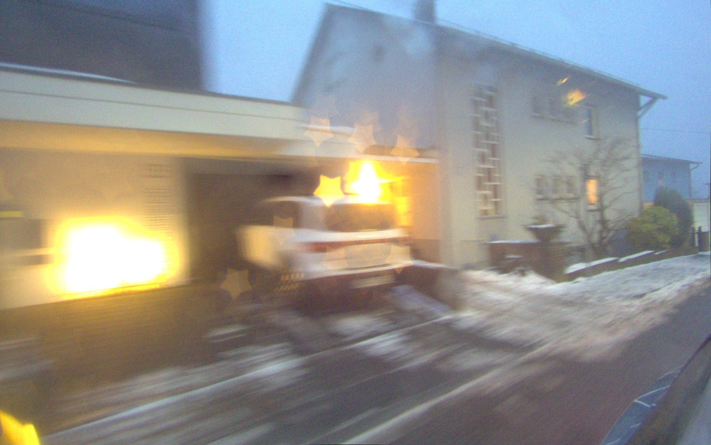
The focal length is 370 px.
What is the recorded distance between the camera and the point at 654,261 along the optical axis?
1215 centimetres

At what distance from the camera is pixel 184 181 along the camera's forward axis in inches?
353

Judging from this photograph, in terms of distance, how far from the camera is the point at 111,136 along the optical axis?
201 inches

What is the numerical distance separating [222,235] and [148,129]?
4.83m

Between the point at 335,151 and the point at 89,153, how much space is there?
439cm

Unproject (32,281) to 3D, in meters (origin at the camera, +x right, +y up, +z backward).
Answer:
(-4.97, -0.95, -5.73)

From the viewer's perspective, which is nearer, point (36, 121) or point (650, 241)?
point (36, 121)

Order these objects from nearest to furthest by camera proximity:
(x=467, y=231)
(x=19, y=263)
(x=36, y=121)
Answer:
1. (x=36, y=121)
2. (x=19, y=263)
3. (x=467, y=231)

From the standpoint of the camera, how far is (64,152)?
5975mm

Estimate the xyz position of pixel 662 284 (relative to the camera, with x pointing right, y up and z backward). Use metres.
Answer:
(6.65, -1.37, -7.83)

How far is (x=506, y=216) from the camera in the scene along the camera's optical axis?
38.0ft

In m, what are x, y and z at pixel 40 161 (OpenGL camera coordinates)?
(-4.91, 0.86, -5.82)

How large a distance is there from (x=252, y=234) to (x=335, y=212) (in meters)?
2.82

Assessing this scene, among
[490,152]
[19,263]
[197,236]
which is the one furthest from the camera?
[490,152]

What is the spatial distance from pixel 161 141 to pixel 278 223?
2172 mm

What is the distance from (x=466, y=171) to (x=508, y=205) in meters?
2.12

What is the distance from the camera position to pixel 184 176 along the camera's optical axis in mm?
8969

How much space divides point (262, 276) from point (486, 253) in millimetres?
6840

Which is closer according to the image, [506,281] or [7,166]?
[7,166]

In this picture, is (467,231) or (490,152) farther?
(490,152)

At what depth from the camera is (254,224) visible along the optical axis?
7.40 m

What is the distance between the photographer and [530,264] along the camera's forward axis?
28.2 ft

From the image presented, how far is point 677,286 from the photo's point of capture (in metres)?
7.67
